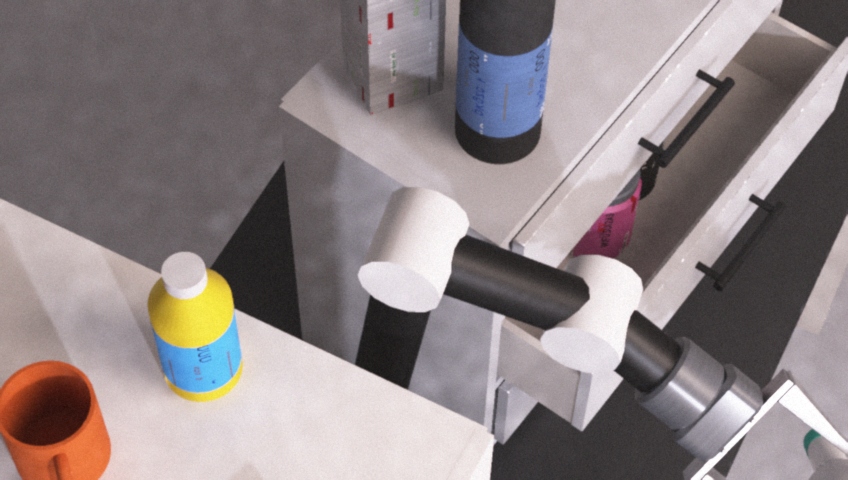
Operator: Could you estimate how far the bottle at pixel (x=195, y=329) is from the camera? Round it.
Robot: Depth: 1.2 metres.
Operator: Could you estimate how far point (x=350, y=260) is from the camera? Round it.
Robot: Depth: 1.7 metres.
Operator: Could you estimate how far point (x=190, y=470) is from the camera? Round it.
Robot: Depth: 1.3 metres.
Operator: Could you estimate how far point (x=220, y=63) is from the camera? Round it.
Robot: Depth: 3.2 metres.
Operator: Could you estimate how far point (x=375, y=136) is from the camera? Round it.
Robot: Depth: 1.5 metres.
